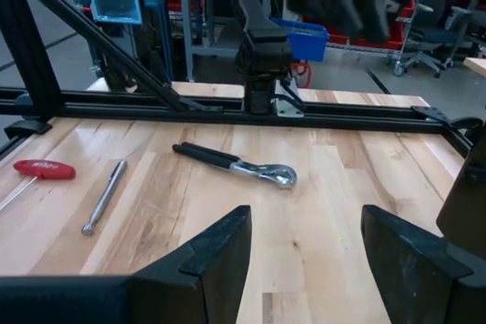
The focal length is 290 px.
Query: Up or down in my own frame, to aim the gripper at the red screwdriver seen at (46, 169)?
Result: down
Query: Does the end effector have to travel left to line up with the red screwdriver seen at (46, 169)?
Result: yes
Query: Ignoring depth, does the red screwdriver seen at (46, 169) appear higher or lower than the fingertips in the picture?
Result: higher
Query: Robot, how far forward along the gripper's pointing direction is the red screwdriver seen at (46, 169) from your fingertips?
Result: 25.8 cm
